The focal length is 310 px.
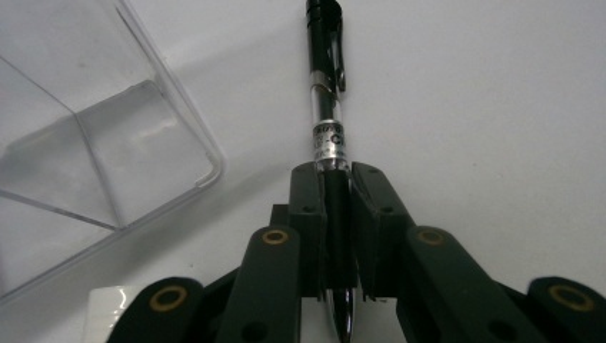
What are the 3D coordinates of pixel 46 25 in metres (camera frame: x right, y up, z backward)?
(-0.124, 0.071, -0.149)

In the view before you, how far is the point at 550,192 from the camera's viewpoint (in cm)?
11.4

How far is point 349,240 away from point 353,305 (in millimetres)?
17

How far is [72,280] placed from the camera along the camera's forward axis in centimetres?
10.5

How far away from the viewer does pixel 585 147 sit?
12.1cm

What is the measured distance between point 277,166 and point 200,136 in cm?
3.4

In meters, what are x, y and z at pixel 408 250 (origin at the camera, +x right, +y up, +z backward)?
(0.023, -0.017, -0.067)

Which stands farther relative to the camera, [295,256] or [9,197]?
[9,197]

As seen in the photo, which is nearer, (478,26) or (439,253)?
(439,253)

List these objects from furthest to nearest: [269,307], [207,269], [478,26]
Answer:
[478,26], [207,269], [269,307]

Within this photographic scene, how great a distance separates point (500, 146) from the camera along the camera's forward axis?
0.399 ft

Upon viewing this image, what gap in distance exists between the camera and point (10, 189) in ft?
0.384

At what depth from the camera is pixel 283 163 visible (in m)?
0.120

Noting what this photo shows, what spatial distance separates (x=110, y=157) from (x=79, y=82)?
0.142 feet

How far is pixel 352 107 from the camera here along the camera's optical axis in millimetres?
129

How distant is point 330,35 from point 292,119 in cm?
3.9

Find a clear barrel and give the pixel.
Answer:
(328,107)

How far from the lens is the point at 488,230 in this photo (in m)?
0.109
